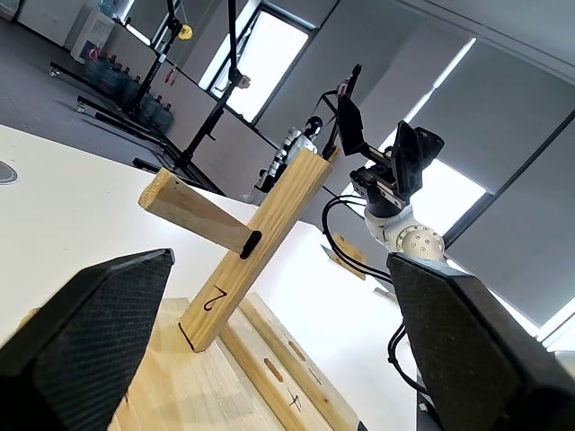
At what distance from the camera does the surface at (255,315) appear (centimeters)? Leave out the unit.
36.7
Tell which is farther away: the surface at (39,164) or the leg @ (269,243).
surface at (39,164)
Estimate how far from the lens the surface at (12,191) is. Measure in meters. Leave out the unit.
0.306
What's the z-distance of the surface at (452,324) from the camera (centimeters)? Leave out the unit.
6.4
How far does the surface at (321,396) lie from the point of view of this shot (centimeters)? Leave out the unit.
30.9
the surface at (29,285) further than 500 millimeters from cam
No
